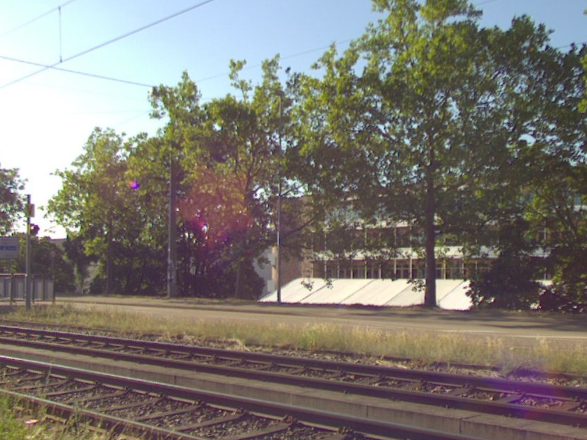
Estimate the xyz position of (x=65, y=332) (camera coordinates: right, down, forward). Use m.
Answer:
(-4.87, 2.34, 15.61)

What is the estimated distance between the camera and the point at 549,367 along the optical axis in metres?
9.90

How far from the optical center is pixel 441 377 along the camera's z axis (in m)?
9.30

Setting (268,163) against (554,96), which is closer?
(554,96)

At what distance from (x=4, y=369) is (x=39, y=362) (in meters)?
0.82

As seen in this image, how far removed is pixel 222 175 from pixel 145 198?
7.86 meters

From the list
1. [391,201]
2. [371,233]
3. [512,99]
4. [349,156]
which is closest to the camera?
[512,99]

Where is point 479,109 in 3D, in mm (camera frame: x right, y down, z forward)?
(7173, -4140, 29273)

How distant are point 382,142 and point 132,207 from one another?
2582 cm

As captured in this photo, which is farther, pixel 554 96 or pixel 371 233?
pixel 371 233

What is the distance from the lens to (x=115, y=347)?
14.2 m

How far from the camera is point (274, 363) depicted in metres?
11.1

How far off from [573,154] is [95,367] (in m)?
24.4

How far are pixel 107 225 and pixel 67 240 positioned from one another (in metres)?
7.18

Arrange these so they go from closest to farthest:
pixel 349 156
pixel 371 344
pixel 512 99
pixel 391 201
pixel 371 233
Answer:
1. pixel 371 344
2. pixel 512 99
3. pixel 391 201
4. pixel 349 156
5. pixel 371 233

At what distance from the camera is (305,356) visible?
12.2 meters

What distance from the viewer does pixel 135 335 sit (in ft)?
51.9

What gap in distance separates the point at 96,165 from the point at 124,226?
10.9m

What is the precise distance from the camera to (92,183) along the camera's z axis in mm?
45424

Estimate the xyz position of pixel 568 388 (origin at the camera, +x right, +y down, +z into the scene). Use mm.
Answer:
(3022, 1802, 8203)

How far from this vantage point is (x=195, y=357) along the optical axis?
12320 mm

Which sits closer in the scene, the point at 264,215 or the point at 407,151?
the point at 407,151

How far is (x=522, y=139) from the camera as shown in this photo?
27.9 meters
